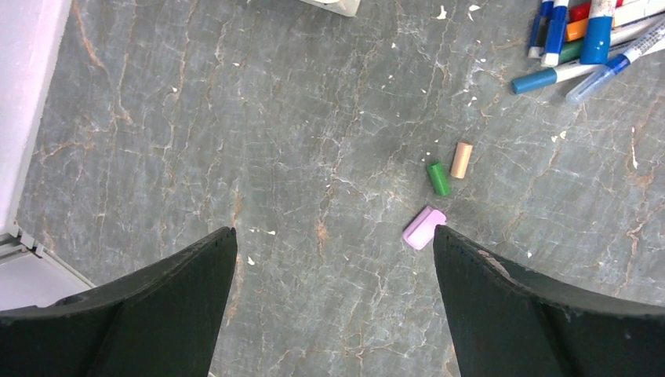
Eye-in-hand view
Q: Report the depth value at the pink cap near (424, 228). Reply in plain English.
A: It's roughly 312mm from the lens.
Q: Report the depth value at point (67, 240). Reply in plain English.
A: It's roughly 454mm from the lens.
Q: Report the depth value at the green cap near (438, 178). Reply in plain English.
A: It's roughly 306mm from the lens.
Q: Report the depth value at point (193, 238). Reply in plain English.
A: It's roughly 402mm from the lens.
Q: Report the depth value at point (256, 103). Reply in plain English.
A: It's roughly 342mm from the lens.
